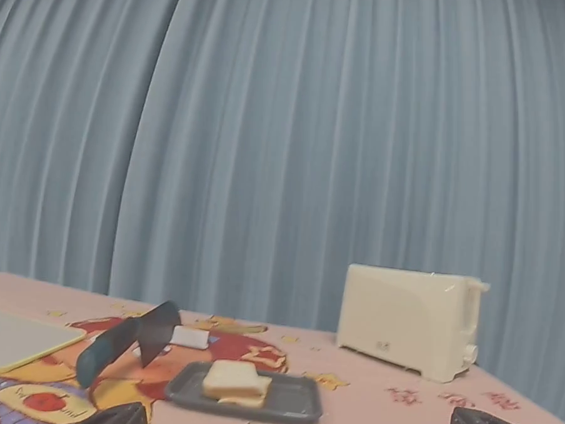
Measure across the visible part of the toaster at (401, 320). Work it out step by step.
Real size: about 23.4 cm
Endpoints: (340, 310), (476, 333)
Size in the image = sqrt((476 - 340)^2 + (333 - 310)^2) = 138 px
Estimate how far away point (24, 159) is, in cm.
123.6
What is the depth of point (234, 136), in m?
1.192
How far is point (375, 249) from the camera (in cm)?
115.4
